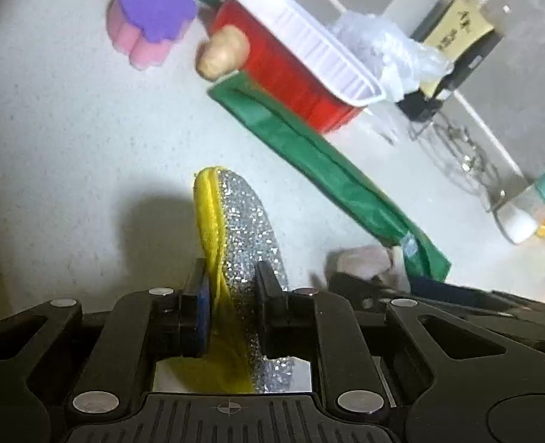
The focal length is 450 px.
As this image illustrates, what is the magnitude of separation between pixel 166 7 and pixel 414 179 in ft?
1.03

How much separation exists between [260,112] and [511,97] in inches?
18.31

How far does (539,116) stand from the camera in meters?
0.57

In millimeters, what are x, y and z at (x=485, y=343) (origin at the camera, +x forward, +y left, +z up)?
(81, -43, -25)

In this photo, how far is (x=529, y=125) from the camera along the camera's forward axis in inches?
22.95

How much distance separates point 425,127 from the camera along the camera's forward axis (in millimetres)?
555

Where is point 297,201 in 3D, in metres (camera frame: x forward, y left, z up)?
(0.322, -0.018, 0.014)

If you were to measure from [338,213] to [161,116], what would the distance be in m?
0.15

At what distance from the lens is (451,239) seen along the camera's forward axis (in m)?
0.45

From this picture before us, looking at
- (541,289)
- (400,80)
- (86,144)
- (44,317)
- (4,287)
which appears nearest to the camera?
(44,317)

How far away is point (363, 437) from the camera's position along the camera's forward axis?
0.190ft

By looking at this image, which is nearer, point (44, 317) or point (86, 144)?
point (44, 317)

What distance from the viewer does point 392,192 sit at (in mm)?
423

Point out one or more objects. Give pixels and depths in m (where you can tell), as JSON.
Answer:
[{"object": "green wrapper", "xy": [321, 169], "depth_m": 0.344}, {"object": "red tray", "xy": [286, 62], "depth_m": 0.358}, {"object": "glittery yellow-edged scrubber", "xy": [240, 223]}, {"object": "white bench", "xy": [82, 140], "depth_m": 0.234}]

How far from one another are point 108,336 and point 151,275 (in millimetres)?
135

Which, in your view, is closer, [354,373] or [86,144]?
[354,373]

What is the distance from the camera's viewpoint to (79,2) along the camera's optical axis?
1.019ft

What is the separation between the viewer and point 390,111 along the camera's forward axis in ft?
1.87
